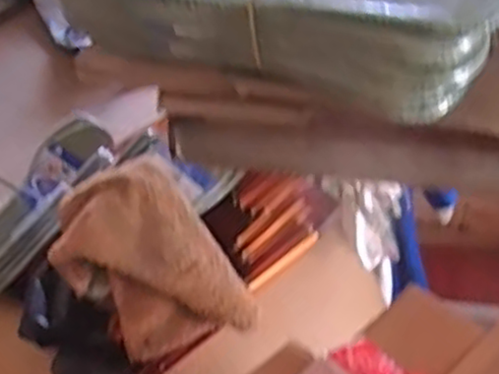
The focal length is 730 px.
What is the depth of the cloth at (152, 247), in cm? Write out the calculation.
Edge pixels: (87, 179), (192, 343)
Real size ~ 19.4 cm
Apparent size = sqrt((192 - 87)**2 + (343 - 179)**2) = 195 px
Distance from the camera = focal length * real size / apparent size = 730 * 19.4 / 195 = 72.6 cm
